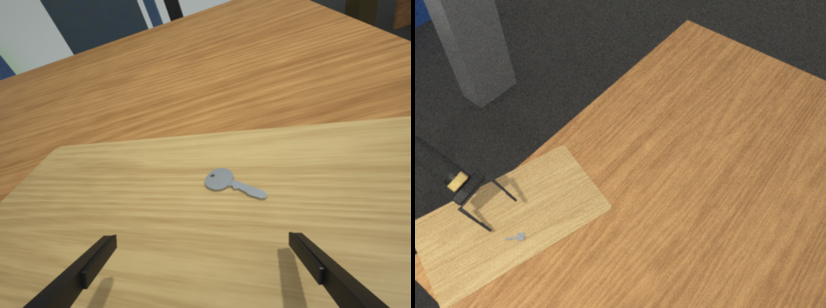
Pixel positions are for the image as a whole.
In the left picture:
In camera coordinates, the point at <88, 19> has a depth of 1234 millimetres.
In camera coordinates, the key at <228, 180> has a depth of 205 millimetres.
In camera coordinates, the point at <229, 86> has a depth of 348 millimetres.
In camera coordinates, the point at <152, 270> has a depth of 167 millimetres.
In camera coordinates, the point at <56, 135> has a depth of 396 millimetres.
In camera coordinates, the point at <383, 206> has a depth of 155 millimetres.
